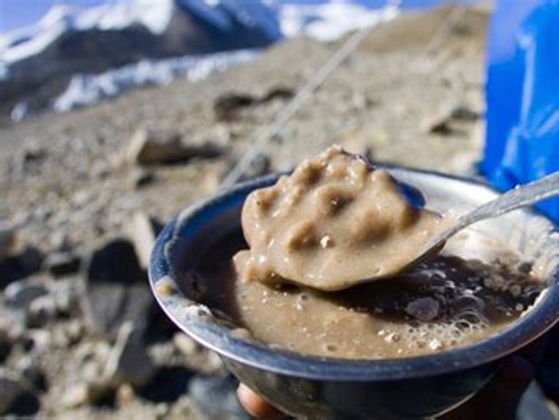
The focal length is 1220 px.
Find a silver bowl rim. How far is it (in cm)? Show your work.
Pixel: (329, 365)
Opposite edges: (152, 289), (553, 324)
Span in pixels = √((553 − 152)² + (324 − 289)²) = 403 px
Physical span ≈ 11.8 cm
Distance from the camera = focal length × physical span ÷ span in pixels = 1220 × 11.8 ÷ 403 = 35.7 cm
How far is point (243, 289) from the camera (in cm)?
40.3
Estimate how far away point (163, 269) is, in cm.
39.4
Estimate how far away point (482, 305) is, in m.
0.398
